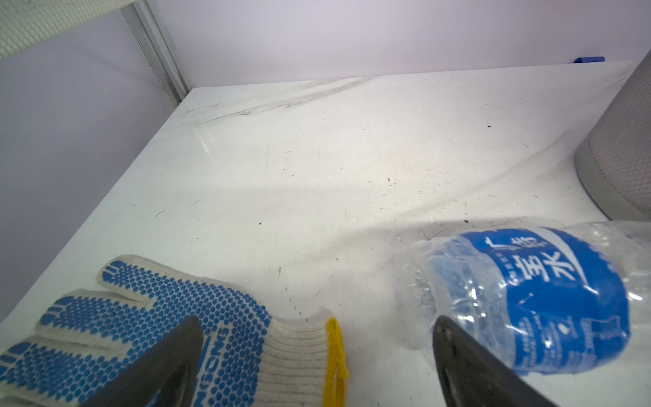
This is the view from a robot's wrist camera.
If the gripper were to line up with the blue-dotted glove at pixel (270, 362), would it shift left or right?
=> Left.
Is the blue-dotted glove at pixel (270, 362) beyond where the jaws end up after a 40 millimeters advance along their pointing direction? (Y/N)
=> N.
